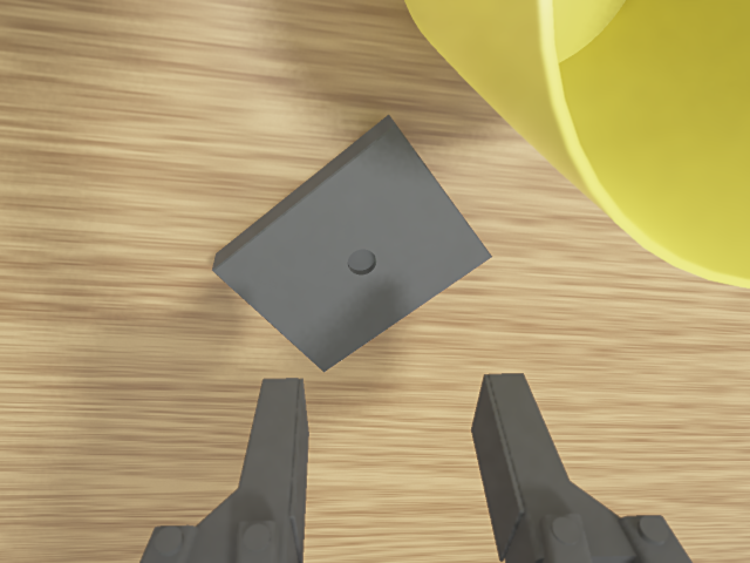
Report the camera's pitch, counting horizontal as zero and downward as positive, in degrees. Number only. 59
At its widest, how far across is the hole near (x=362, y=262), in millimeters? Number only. 10
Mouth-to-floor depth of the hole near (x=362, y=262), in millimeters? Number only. 3
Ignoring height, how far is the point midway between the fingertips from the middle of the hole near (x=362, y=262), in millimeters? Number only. 5
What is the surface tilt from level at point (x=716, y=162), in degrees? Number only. 86
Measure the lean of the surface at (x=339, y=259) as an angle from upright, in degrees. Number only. 90
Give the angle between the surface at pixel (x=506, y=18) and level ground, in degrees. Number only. 87
